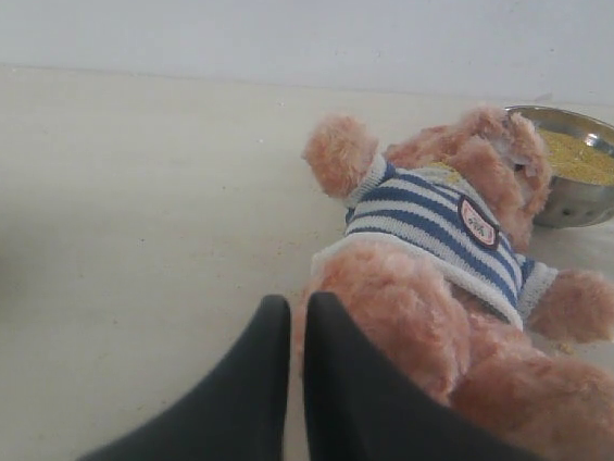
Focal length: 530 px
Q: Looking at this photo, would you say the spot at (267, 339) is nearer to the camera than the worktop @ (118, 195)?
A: yes
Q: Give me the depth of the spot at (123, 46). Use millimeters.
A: approximately 638 mm
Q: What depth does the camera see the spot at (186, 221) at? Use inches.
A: approximately 17.0 in
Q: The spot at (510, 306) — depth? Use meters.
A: approximately 0.282 m
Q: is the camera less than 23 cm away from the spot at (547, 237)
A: no
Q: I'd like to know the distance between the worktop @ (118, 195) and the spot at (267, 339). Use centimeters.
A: approximately 38.4 cm
